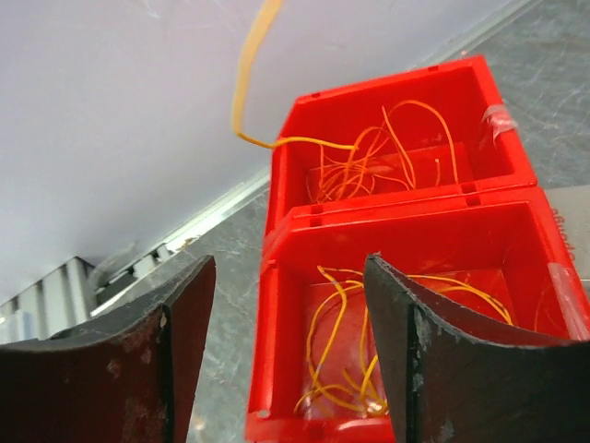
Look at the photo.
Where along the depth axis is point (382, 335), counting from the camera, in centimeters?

11.1

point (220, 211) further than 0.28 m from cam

yes

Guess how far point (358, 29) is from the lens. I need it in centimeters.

38.2

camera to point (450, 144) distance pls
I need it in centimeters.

30.2

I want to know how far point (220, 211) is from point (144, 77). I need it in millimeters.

141

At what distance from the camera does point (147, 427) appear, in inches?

3.0

